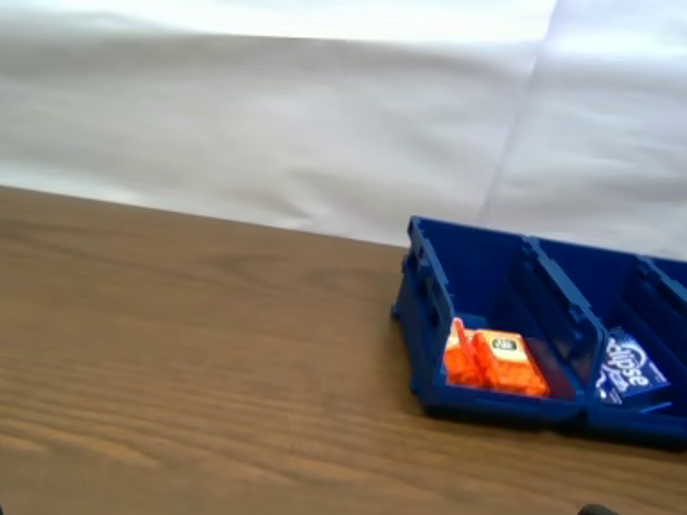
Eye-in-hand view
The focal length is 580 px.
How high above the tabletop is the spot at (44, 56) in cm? 13.2
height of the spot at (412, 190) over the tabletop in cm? 6.5
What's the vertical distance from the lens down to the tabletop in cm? 24.5
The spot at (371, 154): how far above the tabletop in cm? 9.3
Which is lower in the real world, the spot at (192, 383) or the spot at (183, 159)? spot at (192, 383)
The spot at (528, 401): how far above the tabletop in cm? 3.3
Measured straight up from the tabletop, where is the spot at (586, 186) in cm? 9.8
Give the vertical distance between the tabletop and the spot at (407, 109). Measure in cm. 14.0
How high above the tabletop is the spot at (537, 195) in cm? 8.1
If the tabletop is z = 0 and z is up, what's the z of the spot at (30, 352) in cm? 0.0
